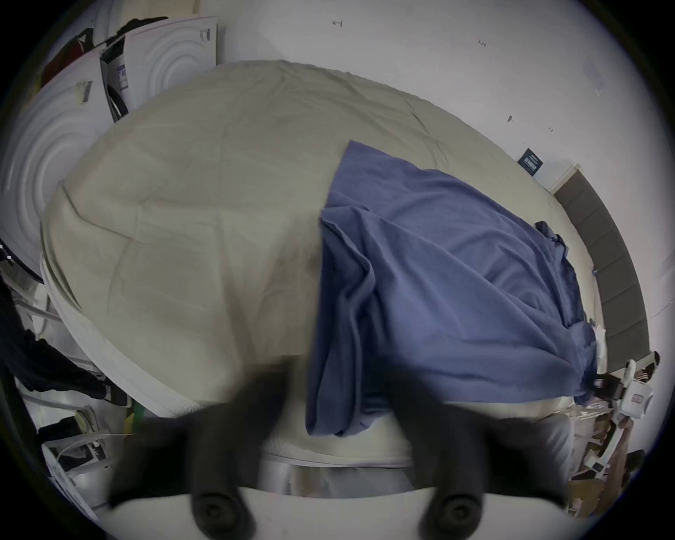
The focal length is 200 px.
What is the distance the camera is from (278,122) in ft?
0.824

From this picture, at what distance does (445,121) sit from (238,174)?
0.600m

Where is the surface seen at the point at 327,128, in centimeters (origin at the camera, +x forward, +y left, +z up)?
(25.9, 1.5, 22.1)

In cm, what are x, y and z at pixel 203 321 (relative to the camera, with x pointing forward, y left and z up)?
(13.1, 10.5, -4.0)

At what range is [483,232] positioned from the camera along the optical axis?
0.702 feet

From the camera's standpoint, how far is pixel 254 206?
17.7cm

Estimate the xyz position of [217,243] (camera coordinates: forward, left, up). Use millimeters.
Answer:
(156, 106, 24)

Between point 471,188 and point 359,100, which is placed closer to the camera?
point 471,188

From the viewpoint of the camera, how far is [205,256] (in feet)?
0.490

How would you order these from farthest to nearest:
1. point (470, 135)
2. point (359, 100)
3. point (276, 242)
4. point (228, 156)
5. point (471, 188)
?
1. point (470, 135)
2. point (359, 100)
3. point (471, 188)
4. point (228, 156)
5. point (276, 242)

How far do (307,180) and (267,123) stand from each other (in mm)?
161

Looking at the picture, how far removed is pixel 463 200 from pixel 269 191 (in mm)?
262

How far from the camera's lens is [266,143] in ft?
0.732

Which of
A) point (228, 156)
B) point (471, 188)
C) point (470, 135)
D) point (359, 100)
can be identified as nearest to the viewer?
point (228, 156)

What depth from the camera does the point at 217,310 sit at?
13.7 cm

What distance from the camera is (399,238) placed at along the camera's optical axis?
0.571ft

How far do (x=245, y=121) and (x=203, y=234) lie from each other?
0.232 metres

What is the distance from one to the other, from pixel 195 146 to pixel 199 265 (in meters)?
0.213

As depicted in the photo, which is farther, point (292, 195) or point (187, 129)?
point (187, 129)

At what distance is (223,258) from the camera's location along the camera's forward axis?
0.152 meters

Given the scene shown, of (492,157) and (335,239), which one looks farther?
(492,157)

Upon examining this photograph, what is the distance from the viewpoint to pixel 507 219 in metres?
0.243

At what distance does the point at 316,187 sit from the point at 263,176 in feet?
0.203
